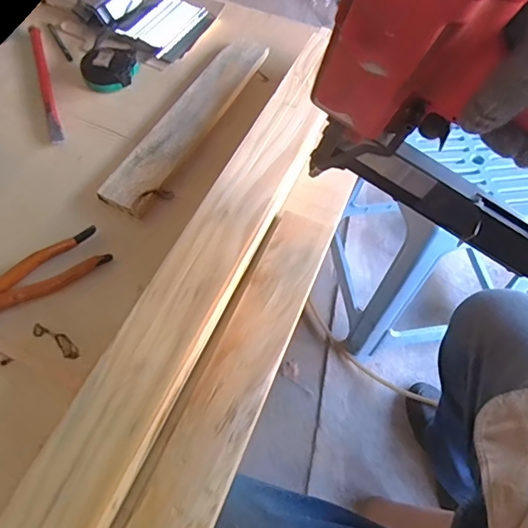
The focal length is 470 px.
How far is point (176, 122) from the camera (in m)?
0.61
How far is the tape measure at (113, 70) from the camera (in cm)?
65.8
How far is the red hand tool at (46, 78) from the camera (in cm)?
65.3
